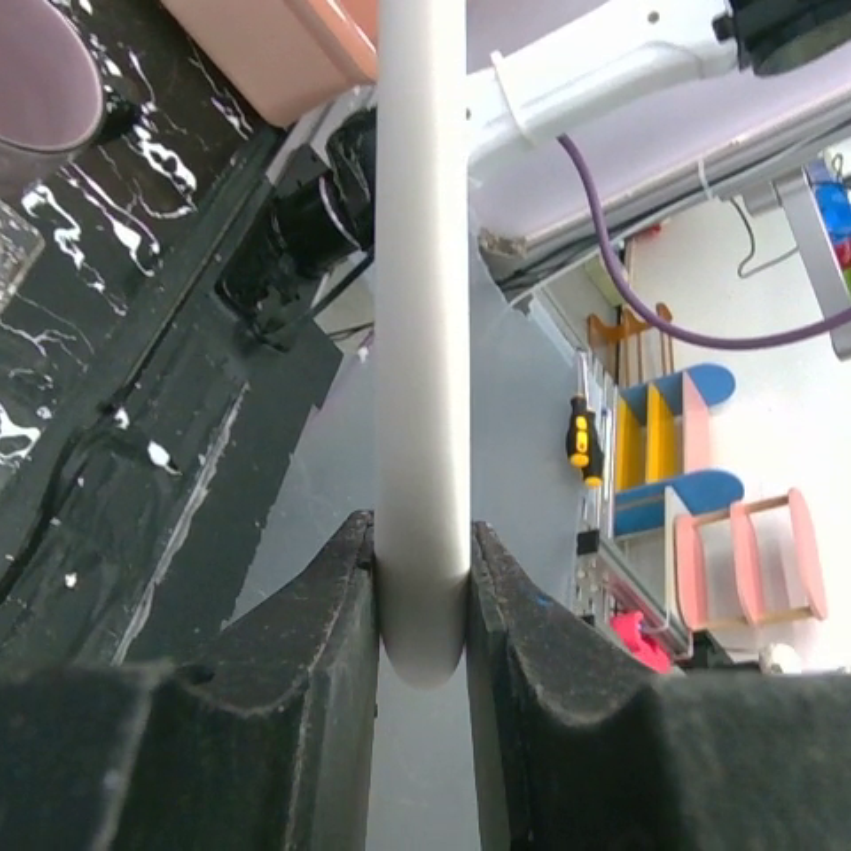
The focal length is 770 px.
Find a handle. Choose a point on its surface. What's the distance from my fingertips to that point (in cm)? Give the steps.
Where the fingertips would meet: pixel (420, 524), depth: about 14.9 cm
Handle: pixel (422, 318), depth: about 11.7 cm
Forward = object depth - fingertip depth = 11.7 - 14.9 = -3.2 cm
Right of the fingertips: about 0.1 cm
Down from the fingertips: about -3.5 cm
Total distance = sqrt(forward^2 + right^2 + down^2) = sqrt((-3.2)^2 + 0.1^2 + (-3.5)^2) = 4.7 cm
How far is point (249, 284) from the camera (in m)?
0.543
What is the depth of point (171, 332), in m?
0.485
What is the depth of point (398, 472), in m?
0.117
